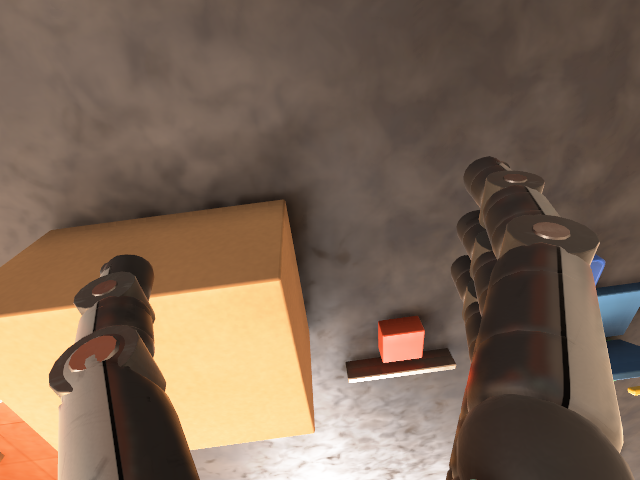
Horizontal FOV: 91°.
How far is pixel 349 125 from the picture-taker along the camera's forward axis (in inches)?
10.30

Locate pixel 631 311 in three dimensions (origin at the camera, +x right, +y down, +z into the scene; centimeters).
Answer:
(38.9, 8.9, 38.9)

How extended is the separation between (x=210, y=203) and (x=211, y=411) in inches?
6.96

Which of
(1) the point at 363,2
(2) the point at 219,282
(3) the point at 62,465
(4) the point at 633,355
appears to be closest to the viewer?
(3) the point at 62,465

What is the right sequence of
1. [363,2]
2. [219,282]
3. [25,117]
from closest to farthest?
1. [219,282]
2. [363,2]
3. [25,117]

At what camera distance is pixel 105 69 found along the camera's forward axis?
228 mm

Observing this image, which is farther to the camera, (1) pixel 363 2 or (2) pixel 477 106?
(2) pixel 477 106

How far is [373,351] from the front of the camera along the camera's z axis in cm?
41.3

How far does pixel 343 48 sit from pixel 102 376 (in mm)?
246

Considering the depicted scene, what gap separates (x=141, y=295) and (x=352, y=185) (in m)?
0.212

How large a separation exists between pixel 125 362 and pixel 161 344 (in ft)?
0.485

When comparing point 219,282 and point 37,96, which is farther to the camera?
point 37,96

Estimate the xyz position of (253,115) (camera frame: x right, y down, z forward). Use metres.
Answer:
(-0.054, -0.100, 0.252)

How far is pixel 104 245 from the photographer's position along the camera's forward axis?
251 mm

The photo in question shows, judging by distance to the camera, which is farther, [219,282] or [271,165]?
[271,165]

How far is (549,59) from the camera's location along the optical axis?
247mm

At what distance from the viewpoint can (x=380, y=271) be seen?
344 mm

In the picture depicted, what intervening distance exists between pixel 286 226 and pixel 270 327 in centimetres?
9.2

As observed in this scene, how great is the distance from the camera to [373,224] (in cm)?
31.3

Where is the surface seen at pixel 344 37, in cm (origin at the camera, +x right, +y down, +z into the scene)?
(1.8, -14.9, 22.9)

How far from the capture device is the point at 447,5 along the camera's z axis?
22.4 cm

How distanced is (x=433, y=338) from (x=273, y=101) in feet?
1.122

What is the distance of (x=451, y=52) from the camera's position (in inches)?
9.42
